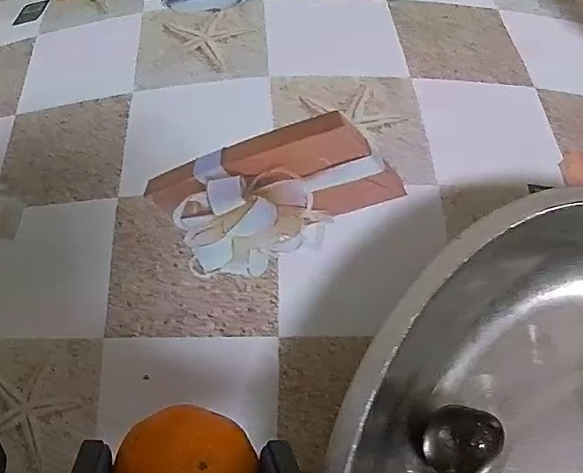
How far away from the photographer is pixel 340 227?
0.20 meters

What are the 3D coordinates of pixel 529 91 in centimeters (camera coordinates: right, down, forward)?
(12.2, -7.6, 23.2)

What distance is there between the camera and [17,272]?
0.20 m

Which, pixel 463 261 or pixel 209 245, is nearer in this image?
pixel 463 261

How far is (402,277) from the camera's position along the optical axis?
0.19 metres

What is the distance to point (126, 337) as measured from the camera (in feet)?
0.60

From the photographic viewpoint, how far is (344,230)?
0.654 ft

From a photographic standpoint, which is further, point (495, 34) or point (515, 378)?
point (495, 34)

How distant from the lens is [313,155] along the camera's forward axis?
0.21 m

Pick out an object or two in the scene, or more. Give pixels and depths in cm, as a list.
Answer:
- bench (67, 287): 19.3 cm
- big silver tray (556, 270): 17.8 cm

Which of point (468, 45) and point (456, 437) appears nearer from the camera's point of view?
point (456, 437)

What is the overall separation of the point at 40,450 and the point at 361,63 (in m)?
0.22

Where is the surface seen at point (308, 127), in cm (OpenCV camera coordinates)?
(0.9, -4.8, 22.2)

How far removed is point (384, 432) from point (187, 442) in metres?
0.07

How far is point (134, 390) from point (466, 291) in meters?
0.12

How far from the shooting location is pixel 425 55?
0.791 feet

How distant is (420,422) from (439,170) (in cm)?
10.4

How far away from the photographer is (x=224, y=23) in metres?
0.26
